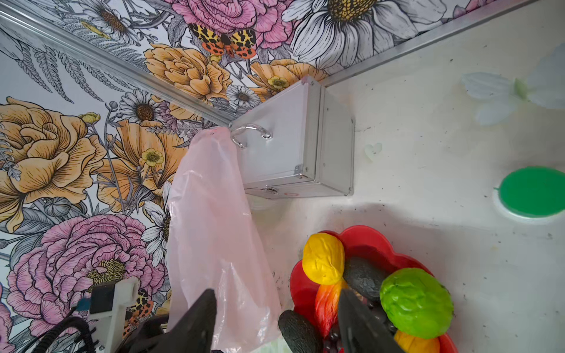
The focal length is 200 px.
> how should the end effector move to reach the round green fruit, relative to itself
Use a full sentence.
To land the fingertips on the round green fruit, translate the gripper 14.8 centimeters to the right, 11.2 centimeters down and 7.4 centimeters forward.
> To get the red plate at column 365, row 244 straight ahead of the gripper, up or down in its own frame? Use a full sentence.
To aim directly at the red plate at column 365, row 244, the end effector must shift, in its own frame, down.
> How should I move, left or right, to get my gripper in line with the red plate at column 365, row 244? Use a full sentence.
To grasp the red plate, the jaws have to slide right.
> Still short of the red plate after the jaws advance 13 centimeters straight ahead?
yes
